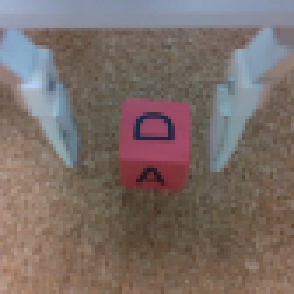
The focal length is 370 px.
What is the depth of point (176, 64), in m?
0.24
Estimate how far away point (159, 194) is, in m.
0.20
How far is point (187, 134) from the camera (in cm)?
17.8
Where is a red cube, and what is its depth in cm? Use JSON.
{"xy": [155, 145], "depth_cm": 17.6}
